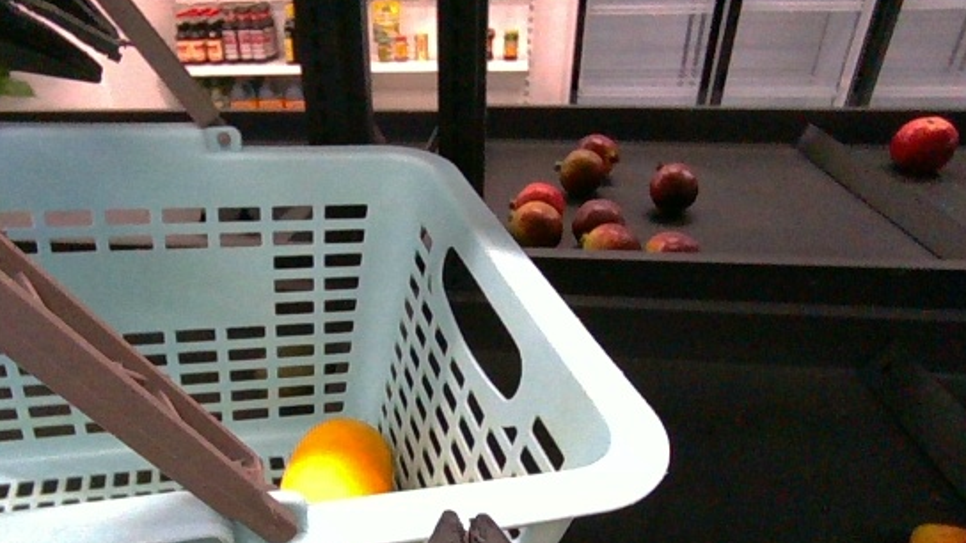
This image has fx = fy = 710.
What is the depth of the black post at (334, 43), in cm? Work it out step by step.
True size ≈ 7.5 cm
Edge pixels: (298, 46), (367, 42)
Apparent size = sqrt((367 - 298)^2 + (46 - 42)^2) = 69 px
Distance = focal length * true size / apparent size = 710 * 7.5 / 69 = 77.2 cm
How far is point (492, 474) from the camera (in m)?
0.313
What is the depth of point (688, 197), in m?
1.173
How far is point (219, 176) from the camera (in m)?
0.384
